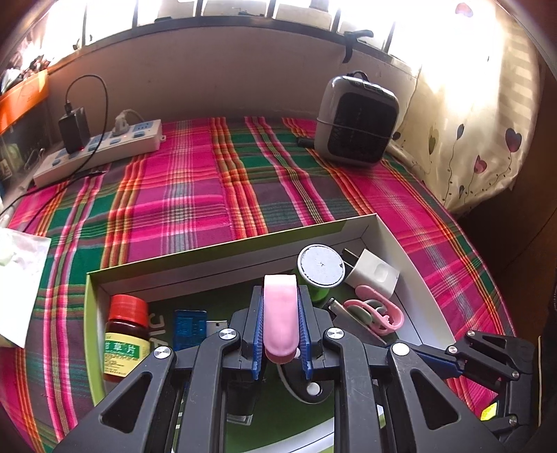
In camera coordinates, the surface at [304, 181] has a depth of 0.26 m.
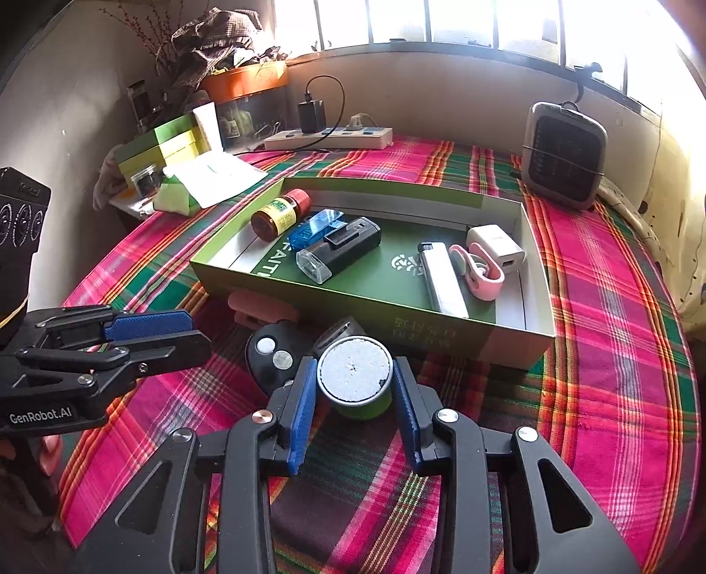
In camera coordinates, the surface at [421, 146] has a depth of 0.43 m.
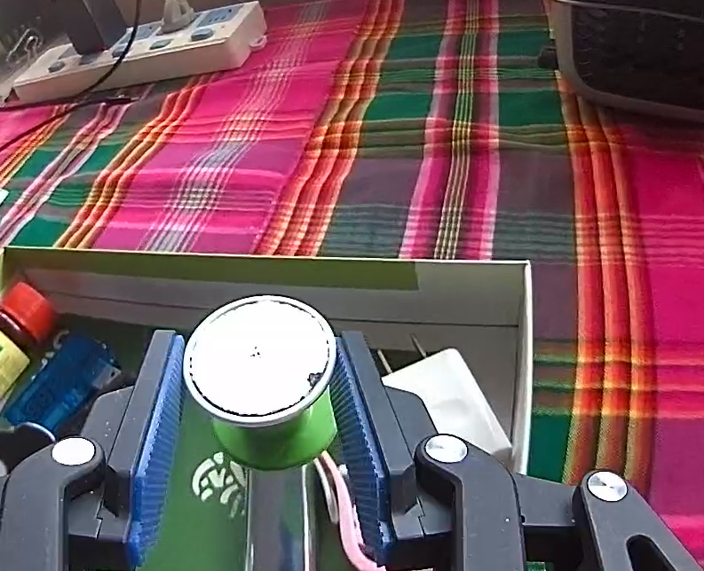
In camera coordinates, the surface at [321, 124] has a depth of 0.31 m.
